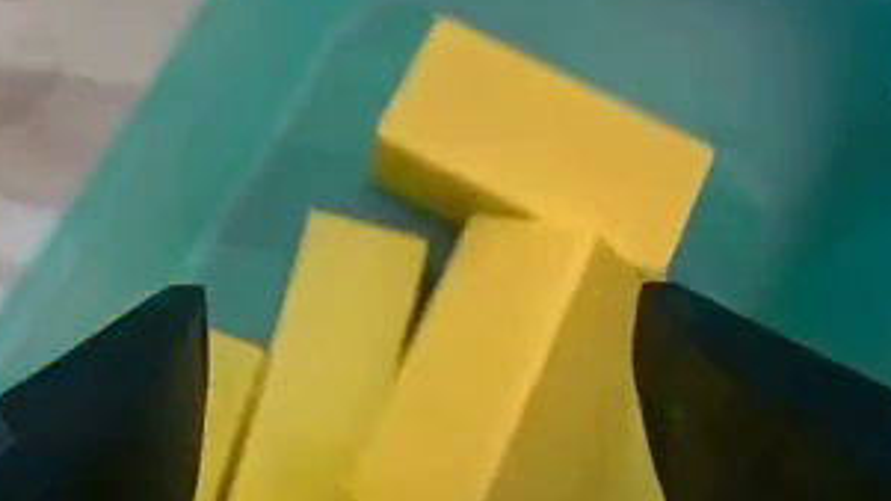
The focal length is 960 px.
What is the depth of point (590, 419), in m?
0.169
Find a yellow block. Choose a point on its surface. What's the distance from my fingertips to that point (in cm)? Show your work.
Where the fingertips would meet: at (418, 331), depth ≈ 10.9 cm
Yellow block: at (504, 140), depth ≈ 18.3 cm
Forward = object depth - fingertip depth = 18.3 - 10.9 = 7.4 cm
Right of the fingertips ≈ 2.4 cm
Down from the fingertips ≈ -2.4 cm
Distance = √(forward² + right² + down²) = √(7.4² + 2.4² + (-2.4)²) = 8.1 cm
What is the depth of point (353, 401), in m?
0.180
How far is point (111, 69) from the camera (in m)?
0.221
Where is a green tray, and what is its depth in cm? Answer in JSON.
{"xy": [833, 87], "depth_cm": 18.9}
